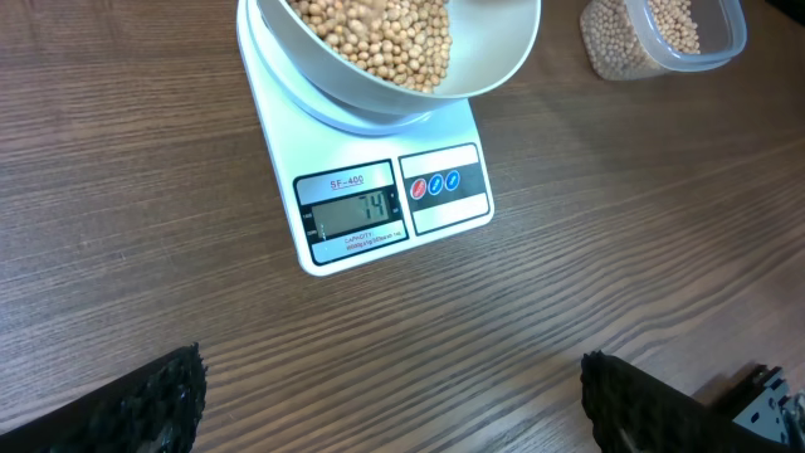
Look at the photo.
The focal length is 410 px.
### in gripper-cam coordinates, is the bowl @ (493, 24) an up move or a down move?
up

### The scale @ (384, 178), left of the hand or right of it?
left

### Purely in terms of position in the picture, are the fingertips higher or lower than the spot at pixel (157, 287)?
lower

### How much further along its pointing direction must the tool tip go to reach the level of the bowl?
22.2 cm

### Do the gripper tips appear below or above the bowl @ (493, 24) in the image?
below

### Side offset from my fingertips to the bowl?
5.8 cm to the right

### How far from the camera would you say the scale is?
27.0 cm

